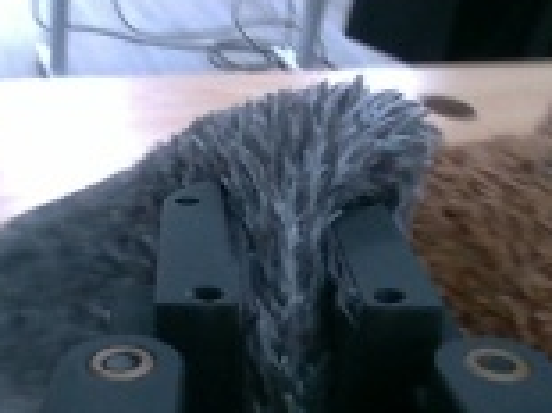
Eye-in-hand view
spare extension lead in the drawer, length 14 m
Operator: From where the camera sits, does the grey furry cloth located at (300, 154) lie nearer than the spot at (30, 26)? Reply YES or NO.
Robot: YES
Operator: How far apart, point to point, are the spot at (393, 286) and the grey furry cloth located at (300, 154) in millimeters? Reply in plain English.
Robot: 33 mm
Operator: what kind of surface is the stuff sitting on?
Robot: light wooden tabletop
Operator: I want to know how far the spot at (393, 286) is from the camera. Measure in millimeters. Reply in plain English.
Robot: Looks like 87 mm.
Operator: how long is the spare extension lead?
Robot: 14 m
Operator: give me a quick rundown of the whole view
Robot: Two dark gripper fingers are in the foreground with grey shaggy material bunched up between them. Something brown and fuzzy lies to the right on a pale wooden table. Loose cables and a dark object are visible in the background past the table edge.
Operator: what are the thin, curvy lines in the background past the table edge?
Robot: loose cables
